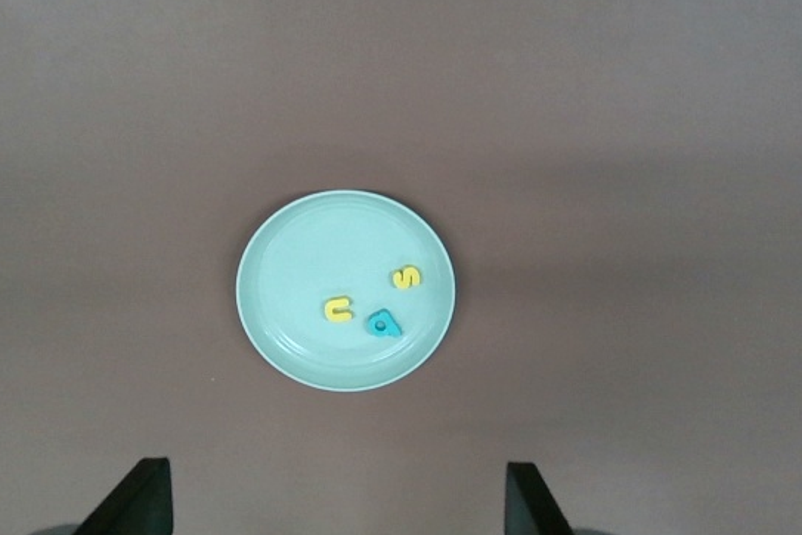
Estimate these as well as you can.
How far away along the pointing direction is the blue plate seen at 346,287 from the gripper fingertips?
[1] 37.8 centimetres [2] 69.3 centimetres
1
